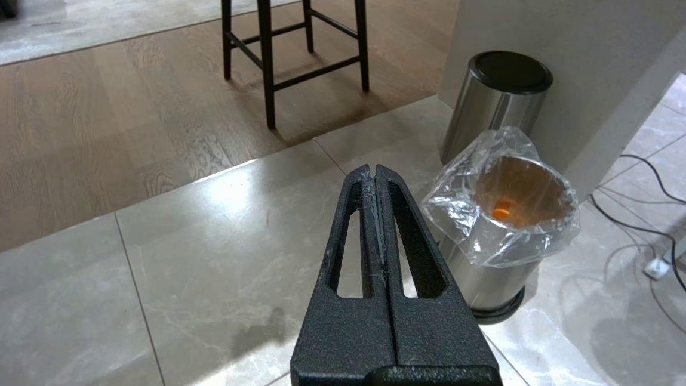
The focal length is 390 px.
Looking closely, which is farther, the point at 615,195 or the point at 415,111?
the point at 415,111

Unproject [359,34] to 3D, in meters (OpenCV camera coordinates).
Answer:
(0.057, -0.569, 1.403)

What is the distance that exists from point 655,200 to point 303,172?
1042 mm

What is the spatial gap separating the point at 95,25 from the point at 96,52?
30.6 cm

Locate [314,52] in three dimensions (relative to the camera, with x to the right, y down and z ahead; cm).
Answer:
(-12.8, -63.6, 176.6)

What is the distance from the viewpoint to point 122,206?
1081 millimetres

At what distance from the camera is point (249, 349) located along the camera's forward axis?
0.810 m

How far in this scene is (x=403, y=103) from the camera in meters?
1.477

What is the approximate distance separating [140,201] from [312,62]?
37.65 inches

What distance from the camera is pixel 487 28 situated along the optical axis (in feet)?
3.881

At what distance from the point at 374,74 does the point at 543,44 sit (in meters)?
0.710

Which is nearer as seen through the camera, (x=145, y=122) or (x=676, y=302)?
(x=676, y=302)

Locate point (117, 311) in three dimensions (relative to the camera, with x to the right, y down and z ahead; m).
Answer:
(-0.508, 0.267, 0.860)

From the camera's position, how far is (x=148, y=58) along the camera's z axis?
1.660m

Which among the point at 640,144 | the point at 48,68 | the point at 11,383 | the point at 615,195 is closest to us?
the point at 11,383

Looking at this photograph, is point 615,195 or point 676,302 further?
point 615,195

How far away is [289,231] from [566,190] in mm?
649

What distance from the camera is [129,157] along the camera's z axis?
1.226 m

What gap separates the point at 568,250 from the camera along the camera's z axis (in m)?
1.005

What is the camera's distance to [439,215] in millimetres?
690

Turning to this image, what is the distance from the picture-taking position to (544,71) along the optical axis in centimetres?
99.5

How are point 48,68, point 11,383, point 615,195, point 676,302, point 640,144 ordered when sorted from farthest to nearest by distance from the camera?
point 48,68, point 640,144, point 615,195, point 676,302, point 11,383
